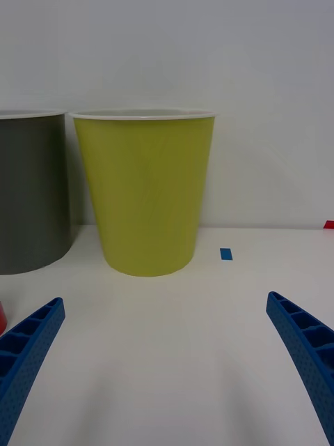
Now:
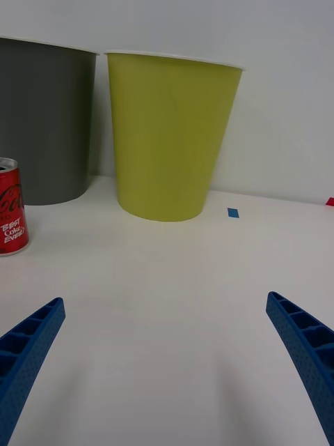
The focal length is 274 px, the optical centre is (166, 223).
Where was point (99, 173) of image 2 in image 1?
[85, 223]
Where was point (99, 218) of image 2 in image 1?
[83, 281]
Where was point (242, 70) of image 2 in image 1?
[214, 116]
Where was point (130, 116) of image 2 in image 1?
[103, 177]
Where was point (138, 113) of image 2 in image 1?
[111, 175]
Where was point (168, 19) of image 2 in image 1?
[135, 67]
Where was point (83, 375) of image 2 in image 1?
out of view
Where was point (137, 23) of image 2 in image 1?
[104, 74]
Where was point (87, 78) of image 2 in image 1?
[56, 139]
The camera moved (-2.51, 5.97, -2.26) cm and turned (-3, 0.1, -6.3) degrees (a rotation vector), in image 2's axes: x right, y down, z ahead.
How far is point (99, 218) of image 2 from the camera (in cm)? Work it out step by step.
In image 1: (83, 281)
Lens distortion: small
Without the rotation = (83, 281) rotated by (3, -0.1, 6.3) degrees = (78, 257)
Parallax in y = 257 - 218 = 39 px
Pixels from centre = 257 - 223 = 34 px
Depth = (focal length × move down - pixels from centre × move ahead) / parallax = (274 × 5.97 - 34 × (-2.26)) / 39 = (1635.78 - (-76.84)) / 39 = 1712.62 / 39 = 43.9 cm
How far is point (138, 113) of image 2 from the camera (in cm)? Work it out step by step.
In image 1: (111, 175)
Lens distortion: small
Without the rotation = (111, 175) rotated by (3, -0.1, 6.3) degrees = (116, 154)
Parallax in y = 154 - 113 = 41 px
Pixels from centre = 154 - 223 = -69 px
Depth = (focal length × move down - pixels from centre × move ahead) / parallax = (274 × 5.97 - (-69) × (-2.26)) / 41 = (1635.78 - 155.94) / 41 = 1479.84 / 41 = 36.1 cm
